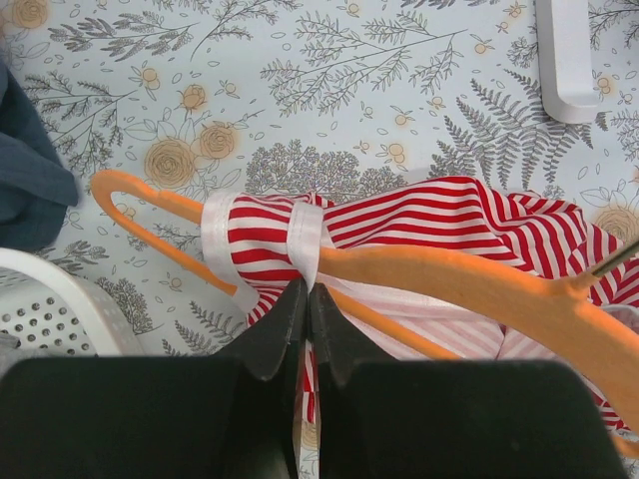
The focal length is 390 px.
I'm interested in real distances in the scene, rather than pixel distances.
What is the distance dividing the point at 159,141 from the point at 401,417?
0.32 m

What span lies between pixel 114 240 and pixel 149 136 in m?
0.09

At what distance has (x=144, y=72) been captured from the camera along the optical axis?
0.30m

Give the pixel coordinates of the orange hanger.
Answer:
(479, 284)

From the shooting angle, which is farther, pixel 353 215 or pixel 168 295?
pixel 168 295

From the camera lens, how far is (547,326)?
111 millimetres

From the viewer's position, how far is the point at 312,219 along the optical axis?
0.487ft

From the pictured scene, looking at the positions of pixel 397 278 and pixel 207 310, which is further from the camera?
pixel 207 310

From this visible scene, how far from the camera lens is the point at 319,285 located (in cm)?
13.5

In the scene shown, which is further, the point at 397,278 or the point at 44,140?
the point at 44,140

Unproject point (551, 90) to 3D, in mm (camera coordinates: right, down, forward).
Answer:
(188, -120, 303)

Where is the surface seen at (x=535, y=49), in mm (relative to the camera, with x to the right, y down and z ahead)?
(183, -158, 315)

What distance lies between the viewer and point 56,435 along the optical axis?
0.099 ft

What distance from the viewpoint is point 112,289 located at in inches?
11.99

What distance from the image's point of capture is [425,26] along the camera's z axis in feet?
1.02

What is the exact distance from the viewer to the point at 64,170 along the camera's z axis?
28.5 cm

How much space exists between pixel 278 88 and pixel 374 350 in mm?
271

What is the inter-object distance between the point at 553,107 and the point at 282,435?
33.8 cm
